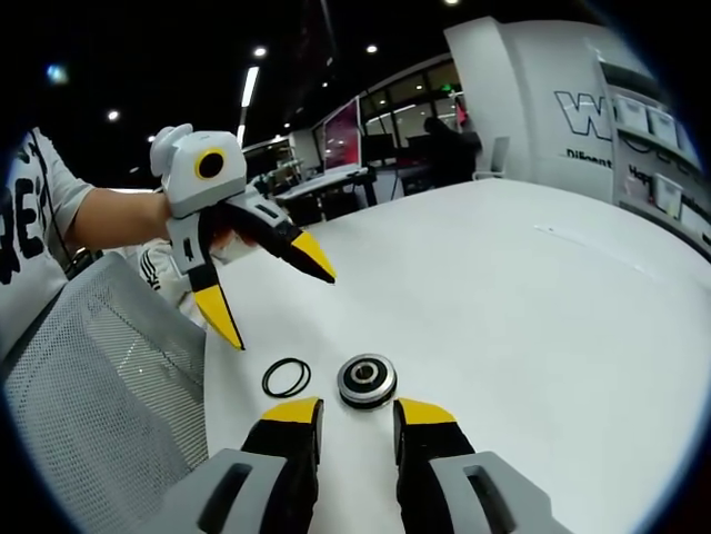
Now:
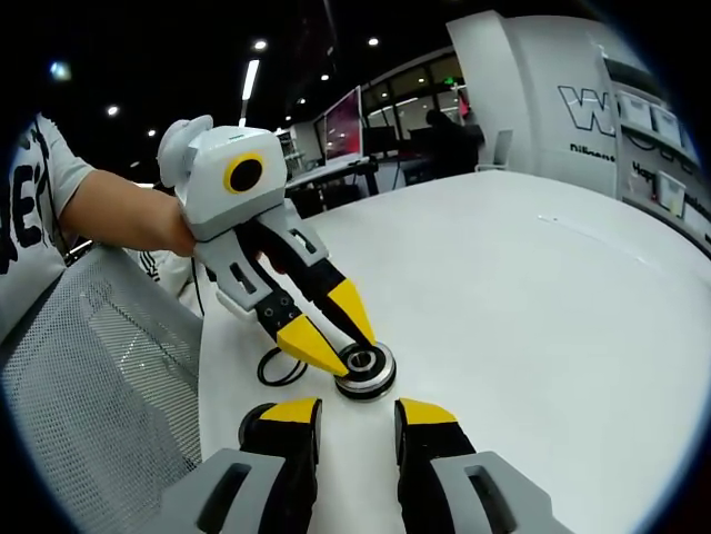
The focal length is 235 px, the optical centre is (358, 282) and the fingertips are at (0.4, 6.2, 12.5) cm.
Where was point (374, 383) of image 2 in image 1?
[376, 394]
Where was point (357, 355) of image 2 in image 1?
[360, 367]
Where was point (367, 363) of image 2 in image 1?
[369, 375]
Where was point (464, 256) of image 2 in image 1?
[461, 268]
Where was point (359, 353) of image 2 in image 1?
[362, 365]
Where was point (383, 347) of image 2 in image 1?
[385, 360]
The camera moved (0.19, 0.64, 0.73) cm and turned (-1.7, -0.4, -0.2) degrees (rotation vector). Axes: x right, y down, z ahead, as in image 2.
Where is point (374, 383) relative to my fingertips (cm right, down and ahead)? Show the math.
In image 1: (376, 394)
Lens distortion: small
Corrected for the turn = (376, 394) rotated by (1.7, 0.4, 0.2) degrees = (377, 386)
Disparity in x = 377 - 374 = 3 px, too small to triangulate
Depth ~ 13.4 cm
Right of the camera ~ 1.0 cm
Down from the camera ~ 6.2 cm
Offset = (right, down, depth) - fingertips = (1.0, 6.2, 13.4) - (0.4, 6.2, 12.5) = (0.6, 0.0, 0.9) cm
Between the fingers? maybe
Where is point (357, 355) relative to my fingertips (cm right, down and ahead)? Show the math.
In image 1: (360, 367)
Lens distortion: small
Corrected for the turn = (360, 367) rotated by (1.7, 0.4, 0.2) degrees = (361, 359)
Disparity in x = 361 - 357 = 4 px, too small to triangulate
Depth ~ 15.3 cm
Right of the camera ~ -0.1 cm
Down from the camera ~ 4.9 cm
Offset = (right, down, depth) - fingertips = (-0.1, 4.9, 15.3) - (0.4, 6.2, 12.5) = (-0.5, -1.3, 2.8) cm
Between the fingers? no
